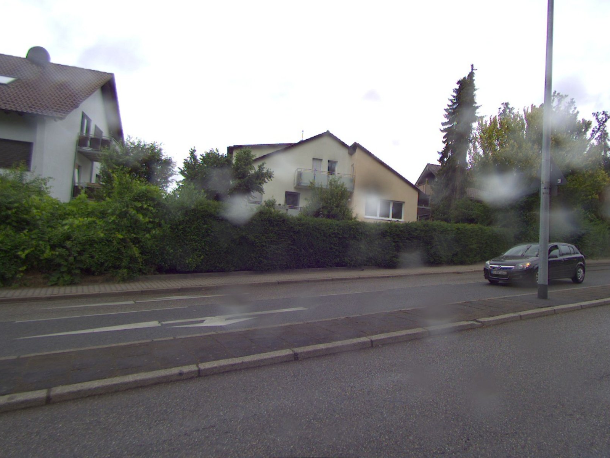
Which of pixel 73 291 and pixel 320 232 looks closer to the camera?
pixel 73 291

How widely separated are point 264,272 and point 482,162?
20.9m

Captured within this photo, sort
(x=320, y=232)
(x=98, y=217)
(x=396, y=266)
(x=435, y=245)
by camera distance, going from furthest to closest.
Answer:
1. (x=435, y=245)
2. (x=396, y=266)
3. (x=320, y=232)
4. (x=98, y=217)

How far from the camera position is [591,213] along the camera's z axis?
104 feet

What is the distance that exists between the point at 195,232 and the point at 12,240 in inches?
205

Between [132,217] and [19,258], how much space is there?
10.6ft

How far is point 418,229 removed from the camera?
19263 millimetres

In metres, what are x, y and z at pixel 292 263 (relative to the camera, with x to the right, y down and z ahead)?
(-0.54, 1.39, 15.83)

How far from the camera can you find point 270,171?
85.0 feet

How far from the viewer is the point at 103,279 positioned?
12.3 m

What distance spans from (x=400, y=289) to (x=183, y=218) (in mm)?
7863

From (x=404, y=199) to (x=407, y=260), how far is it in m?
11.2

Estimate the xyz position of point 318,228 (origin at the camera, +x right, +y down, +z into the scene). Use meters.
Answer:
(0.59, -0.01, 16.31)

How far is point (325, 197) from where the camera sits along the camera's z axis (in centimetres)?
1934

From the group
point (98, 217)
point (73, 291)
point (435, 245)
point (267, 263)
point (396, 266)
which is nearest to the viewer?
point (73, 291)

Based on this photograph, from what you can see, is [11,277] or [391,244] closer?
[11,277]

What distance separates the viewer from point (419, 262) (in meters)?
19.7

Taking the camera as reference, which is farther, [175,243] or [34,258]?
[175,243]

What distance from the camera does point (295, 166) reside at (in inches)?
1150

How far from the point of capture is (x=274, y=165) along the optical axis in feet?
95.0

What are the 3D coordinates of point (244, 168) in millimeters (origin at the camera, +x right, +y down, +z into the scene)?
(-3753, -3635, 23635)

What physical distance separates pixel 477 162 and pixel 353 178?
9.33 m

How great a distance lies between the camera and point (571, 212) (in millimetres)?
28760
